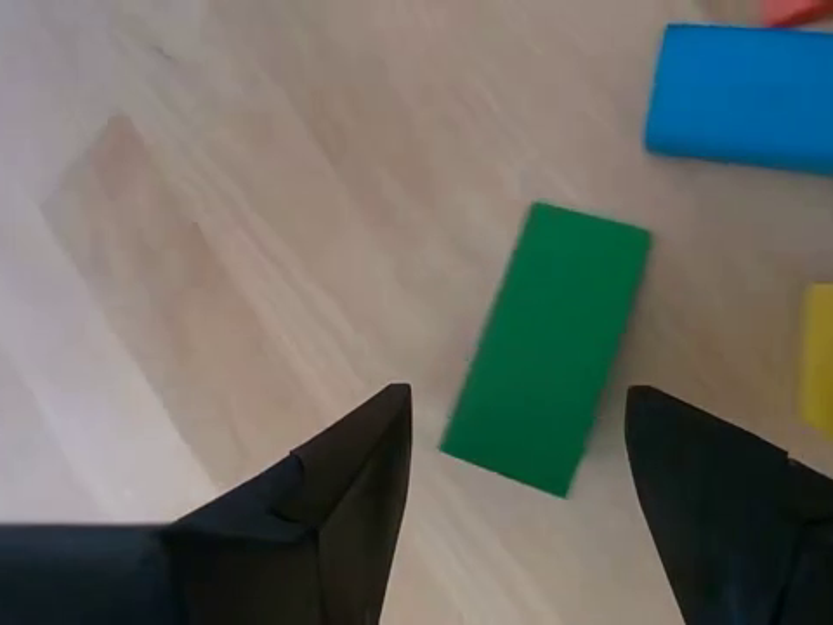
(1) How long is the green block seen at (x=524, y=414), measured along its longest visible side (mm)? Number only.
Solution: 61
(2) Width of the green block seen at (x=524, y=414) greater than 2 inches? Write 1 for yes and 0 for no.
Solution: 0
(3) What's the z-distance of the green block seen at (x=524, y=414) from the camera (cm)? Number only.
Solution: 12.4
